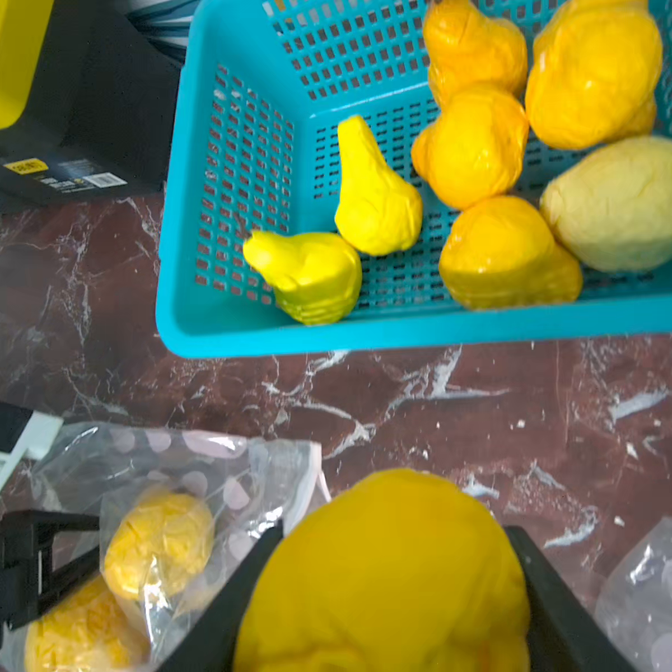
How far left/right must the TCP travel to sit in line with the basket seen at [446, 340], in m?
To be in line with the basket seen at [446, 340], the fingertips should slide 0.024 m to the right.
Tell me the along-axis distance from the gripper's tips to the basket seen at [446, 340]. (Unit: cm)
Moving straight along its axis, the tool tip reaches the level of the basket seen at [446, 340] after 9.5 cm.
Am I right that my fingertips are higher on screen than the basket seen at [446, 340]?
No.
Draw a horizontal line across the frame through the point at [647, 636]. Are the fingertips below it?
No.
